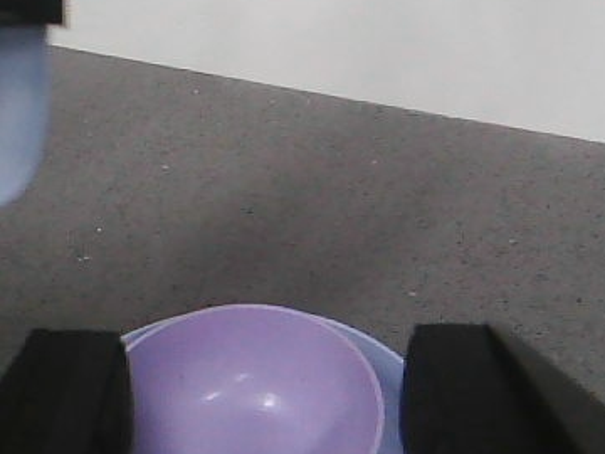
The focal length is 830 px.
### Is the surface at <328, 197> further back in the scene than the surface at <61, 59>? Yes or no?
no

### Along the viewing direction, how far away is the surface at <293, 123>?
It's roughly 69.9 centimeters from the lens.

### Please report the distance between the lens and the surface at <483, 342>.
About 11.3 centimeters from the camera.

